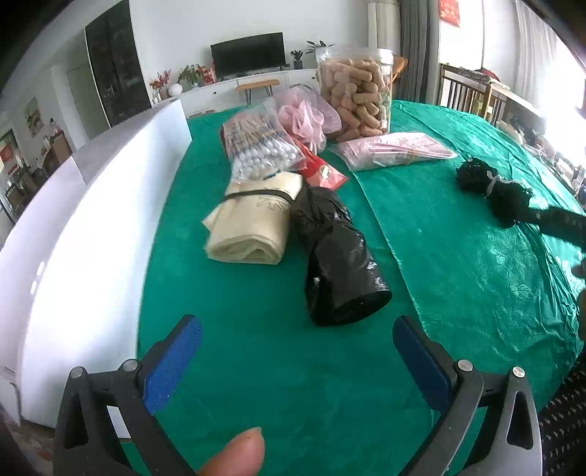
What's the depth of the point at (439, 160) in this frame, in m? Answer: 0.272
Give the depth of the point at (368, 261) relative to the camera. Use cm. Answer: 13.2
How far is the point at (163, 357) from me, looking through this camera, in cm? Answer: 6.8
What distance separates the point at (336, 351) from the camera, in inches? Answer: 5.1
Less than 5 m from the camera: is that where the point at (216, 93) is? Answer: Yes
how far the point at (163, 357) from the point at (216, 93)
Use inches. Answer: 116.7
